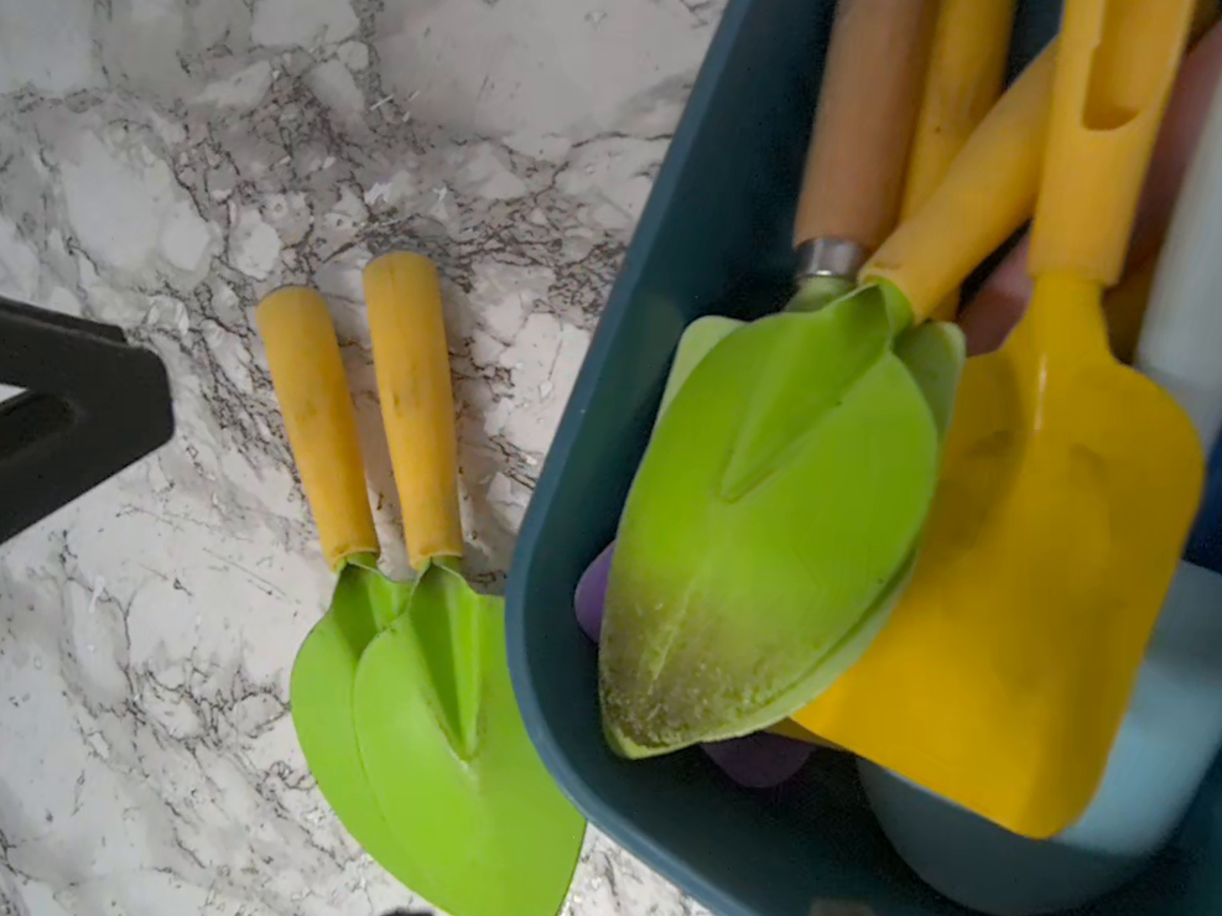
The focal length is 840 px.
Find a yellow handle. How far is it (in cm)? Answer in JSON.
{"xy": [399, 279], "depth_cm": 27.4}
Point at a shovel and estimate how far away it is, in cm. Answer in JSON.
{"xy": [489, 826], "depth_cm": 24.3}
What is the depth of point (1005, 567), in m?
0.163
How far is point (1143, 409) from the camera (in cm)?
15.9
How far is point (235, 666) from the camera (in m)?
0.312
